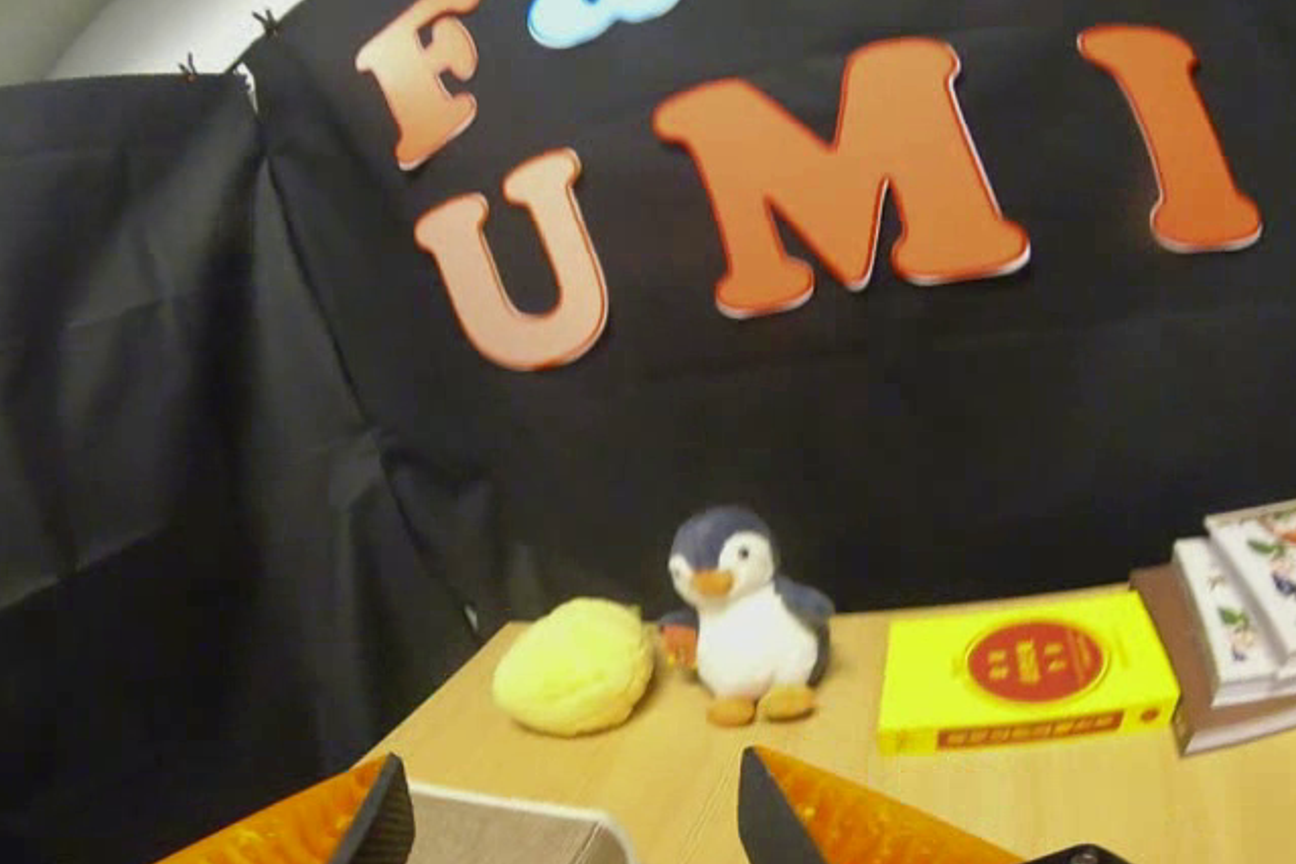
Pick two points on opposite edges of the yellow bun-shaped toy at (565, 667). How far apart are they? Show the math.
Actual size ~ 16.1 cm
Edges: (495, 667), (654, 667)
Size in the image = 654 - 495 = 159 px
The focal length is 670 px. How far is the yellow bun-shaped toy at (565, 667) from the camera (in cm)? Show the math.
Distance = focal length * actual size / size in the image = 670 * 16.1 / 159 = 67.8 cm
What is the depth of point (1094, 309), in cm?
50.6
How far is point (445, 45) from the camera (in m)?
0.776
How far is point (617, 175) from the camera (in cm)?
74.9
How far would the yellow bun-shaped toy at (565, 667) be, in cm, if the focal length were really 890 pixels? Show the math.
Distance = focal length * actual size / size in the image = 890 * 16.1 / 159 = 90.1 cm
